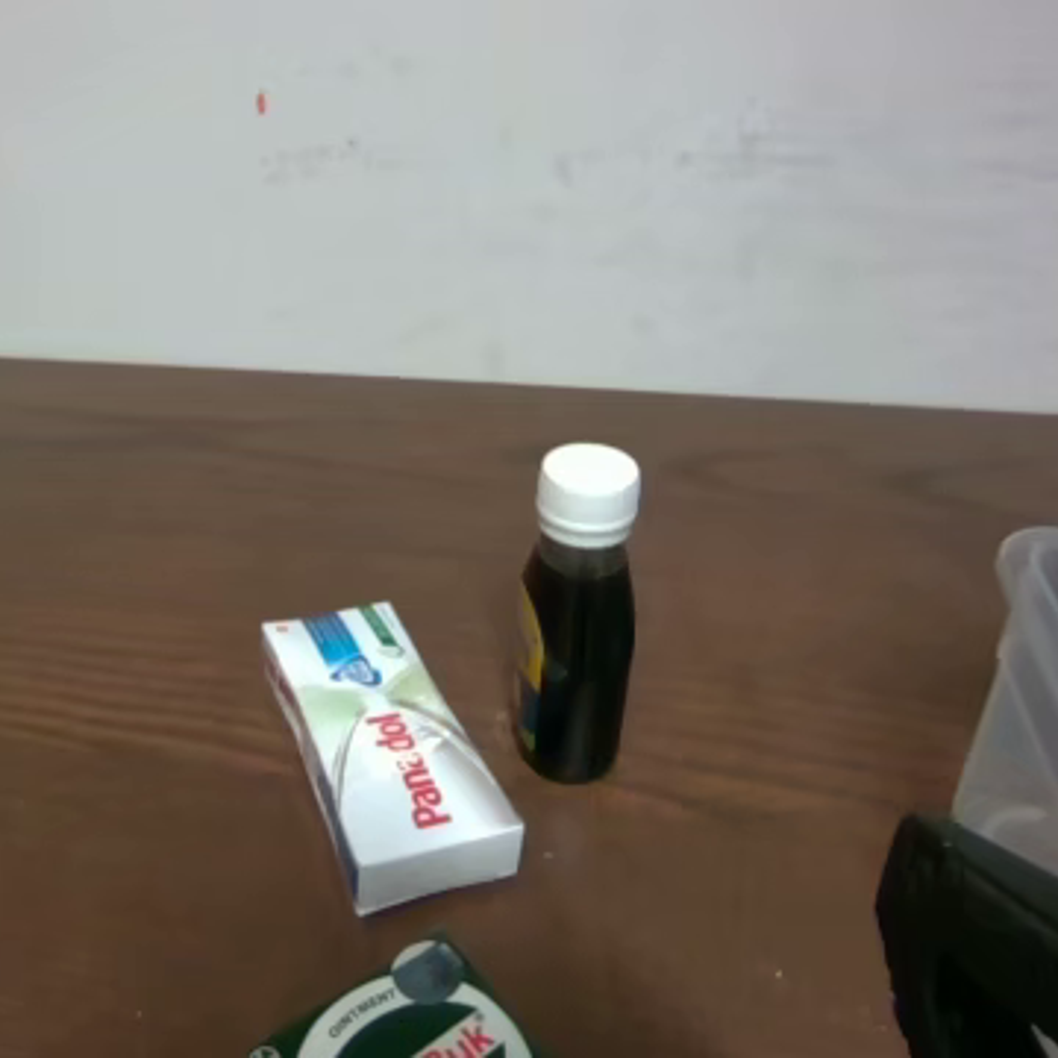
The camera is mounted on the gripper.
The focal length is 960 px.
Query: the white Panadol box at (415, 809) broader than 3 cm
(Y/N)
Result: Y
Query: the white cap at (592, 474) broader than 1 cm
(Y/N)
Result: Y
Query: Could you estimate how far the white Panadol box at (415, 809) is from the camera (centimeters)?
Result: The camera is 27.6 cm from the white Panadol box at (415, 809).
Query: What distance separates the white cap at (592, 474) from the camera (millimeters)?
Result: 276 mm.
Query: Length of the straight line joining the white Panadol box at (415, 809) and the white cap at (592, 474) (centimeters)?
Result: Looks like 10.9 cm.
